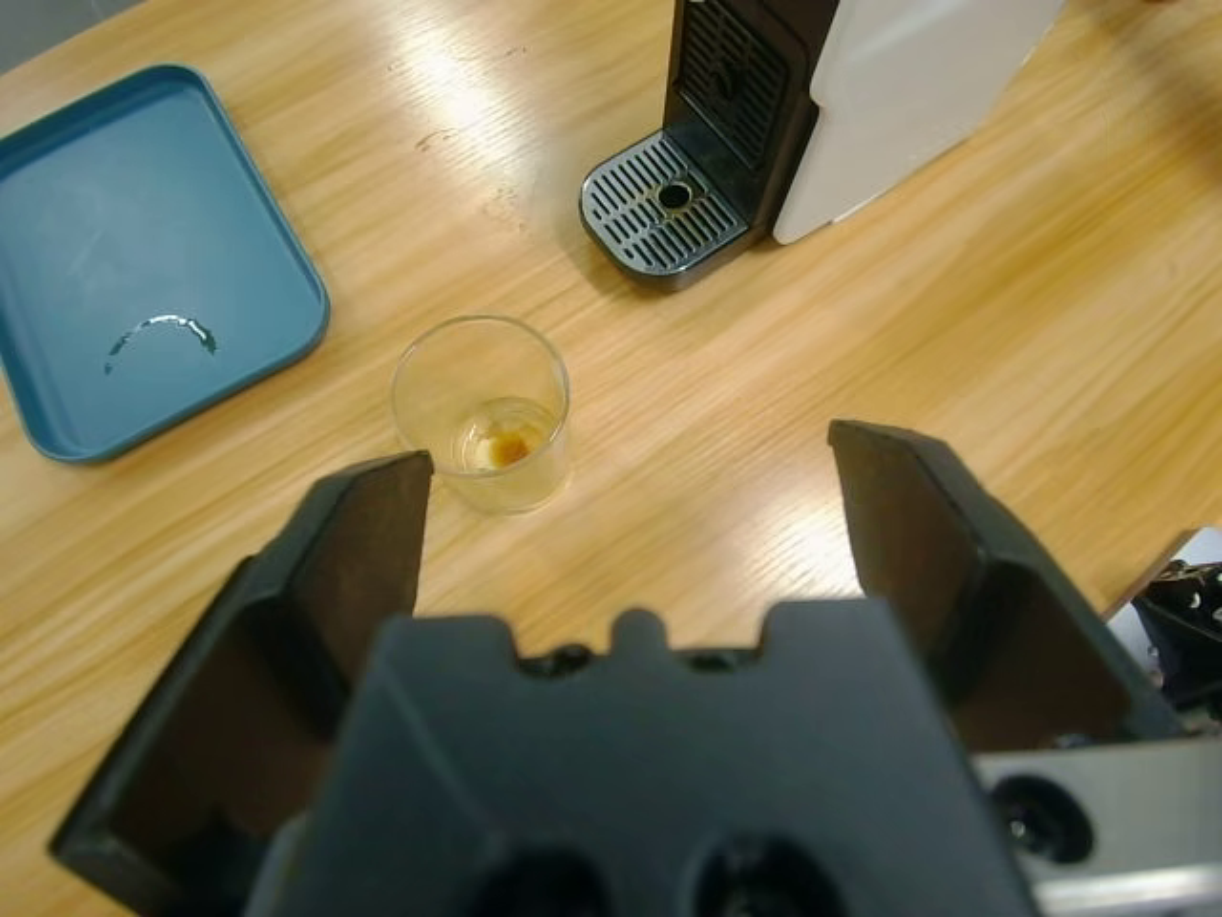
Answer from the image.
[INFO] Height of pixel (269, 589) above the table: 220 mm
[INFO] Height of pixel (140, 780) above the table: 235 mm
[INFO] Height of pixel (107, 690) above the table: 0 mm
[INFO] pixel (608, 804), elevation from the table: 250 mm
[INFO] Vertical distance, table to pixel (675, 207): 25 mm
